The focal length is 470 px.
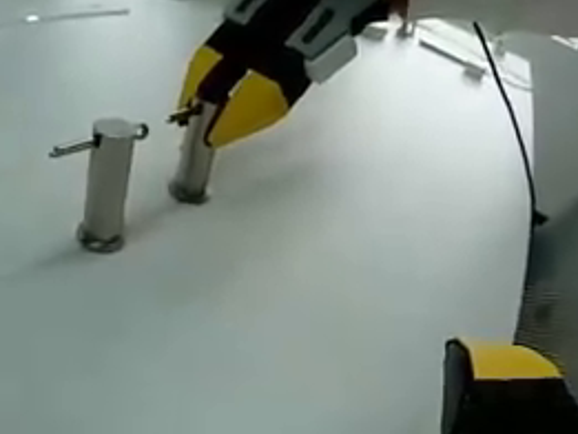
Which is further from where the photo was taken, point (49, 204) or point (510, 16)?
point (510, 16)

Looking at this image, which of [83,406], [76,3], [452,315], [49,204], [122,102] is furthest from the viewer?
[76,3]

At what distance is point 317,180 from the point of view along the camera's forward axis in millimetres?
349

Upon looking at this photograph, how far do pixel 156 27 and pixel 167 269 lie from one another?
17.30 inches

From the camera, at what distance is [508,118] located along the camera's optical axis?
0.733 m

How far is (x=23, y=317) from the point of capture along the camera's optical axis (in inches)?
6.76

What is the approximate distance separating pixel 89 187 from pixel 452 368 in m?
0.170

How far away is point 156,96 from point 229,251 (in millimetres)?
197

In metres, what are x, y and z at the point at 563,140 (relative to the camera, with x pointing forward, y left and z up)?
(2.142, -1.462, 0.324)

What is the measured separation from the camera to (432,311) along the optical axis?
0.874ft

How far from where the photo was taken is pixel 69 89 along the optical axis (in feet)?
1.141

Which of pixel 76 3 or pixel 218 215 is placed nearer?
pixel 218 215

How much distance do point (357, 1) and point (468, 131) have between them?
390mm

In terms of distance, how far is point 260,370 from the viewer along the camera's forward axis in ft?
0.648

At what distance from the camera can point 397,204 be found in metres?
0.358

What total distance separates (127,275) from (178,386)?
0.065m

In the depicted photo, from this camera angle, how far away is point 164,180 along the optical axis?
0.946 feet

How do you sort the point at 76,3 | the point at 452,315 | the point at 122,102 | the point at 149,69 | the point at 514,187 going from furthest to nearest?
the point at 76,3 > the point at 514,187 > the point at 149,69 > the point at 122,102 > the point at 452,315

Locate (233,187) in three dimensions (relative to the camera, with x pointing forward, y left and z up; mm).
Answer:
(306, 36, 20)

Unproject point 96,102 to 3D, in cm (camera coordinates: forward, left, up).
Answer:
(34.3, 15.2, 9.0)

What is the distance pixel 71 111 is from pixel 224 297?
7.82 inches

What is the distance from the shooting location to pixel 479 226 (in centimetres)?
37.1

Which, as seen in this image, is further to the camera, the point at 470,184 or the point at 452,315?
the point at 470,184
